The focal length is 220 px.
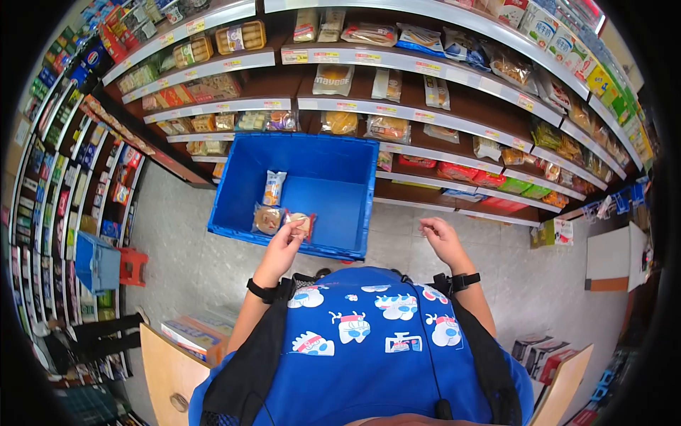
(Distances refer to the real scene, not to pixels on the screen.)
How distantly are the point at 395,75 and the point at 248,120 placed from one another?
0.625 metres

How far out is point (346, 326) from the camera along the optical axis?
256 mm

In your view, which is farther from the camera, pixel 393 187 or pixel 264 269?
pixel 393 187

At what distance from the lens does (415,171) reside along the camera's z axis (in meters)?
1.052

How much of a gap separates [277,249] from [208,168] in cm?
122.4

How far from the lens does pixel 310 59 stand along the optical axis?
1.488 ft

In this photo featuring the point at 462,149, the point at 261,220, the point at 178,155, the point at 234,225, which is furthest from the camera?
the point at 178,155

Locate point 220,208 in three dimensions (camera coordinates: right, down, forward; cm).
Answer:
(-44.3, -1.3, 77.0)

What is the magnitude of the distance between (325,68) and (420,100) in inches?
13.07

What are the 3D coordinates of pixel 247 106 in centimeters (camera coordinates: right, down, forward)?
(-30.5, -37.2, 66.3)

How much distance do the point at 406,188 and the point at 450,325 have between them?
119.7 centimetres

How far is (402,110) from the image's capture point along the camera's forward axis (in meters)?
0.592

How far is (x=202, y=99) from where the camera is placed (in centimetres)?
64.0

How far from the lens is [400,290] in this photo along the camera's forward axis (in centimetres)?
30.3

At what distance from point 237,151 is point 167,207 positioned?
4.484 ft

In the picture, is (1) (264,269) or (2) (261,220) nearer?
(1) (264,269)

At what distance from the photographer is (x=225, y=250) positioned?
1497 millimetres

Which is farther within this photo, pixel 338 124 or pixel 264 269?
pixel 338 124

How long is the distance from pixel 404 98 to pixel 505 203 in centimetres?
115.3

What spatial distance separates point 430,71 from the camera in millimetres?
420

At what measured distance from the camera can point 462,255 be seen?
16.04 inches

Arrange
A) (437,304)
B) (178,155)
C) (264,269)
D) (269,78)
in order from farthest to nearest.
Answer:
(178,155)
(269,78)
(264,269)
(437,304)

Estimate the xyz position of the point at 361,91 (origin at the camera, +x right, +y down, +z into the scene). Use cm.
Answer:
(8.6, -37.8, 60.3)
